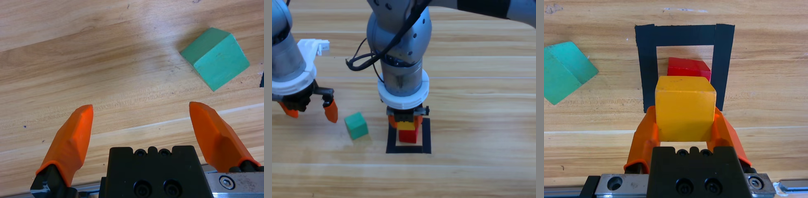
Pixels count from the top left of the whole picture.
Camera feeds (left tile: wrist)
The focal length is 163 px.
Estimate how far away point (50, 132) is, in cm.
23.8
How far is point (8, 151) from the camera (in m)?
0.255
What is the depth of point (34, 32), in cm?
16.7
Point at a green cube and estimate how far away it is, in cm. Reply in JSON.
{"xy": [215, 57], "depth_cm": 14.6}
